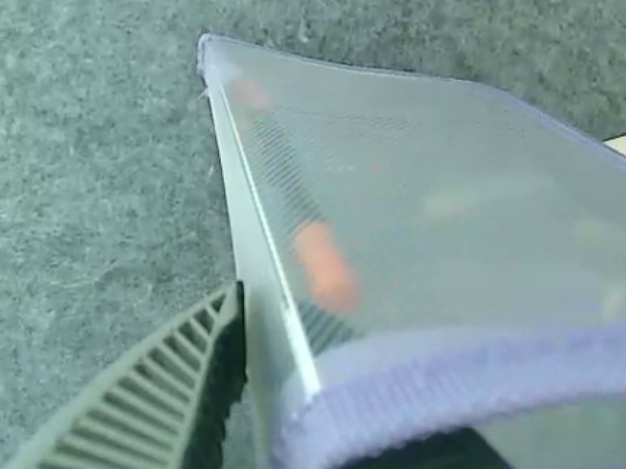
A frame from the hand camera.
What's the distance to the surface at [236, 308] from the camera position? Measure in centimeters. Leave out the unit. 13.1
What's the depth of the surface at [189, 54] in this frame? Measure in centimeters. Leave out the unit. 23.4
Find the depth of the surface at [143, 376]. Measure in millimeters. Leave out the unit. 104
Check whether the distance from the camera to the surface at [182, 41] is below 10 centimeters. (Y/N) N
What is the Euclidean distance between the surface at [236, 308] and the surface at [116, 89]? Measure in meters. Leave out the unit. 0.132
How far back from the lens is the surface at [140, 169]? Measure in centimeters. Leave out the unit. 23.9
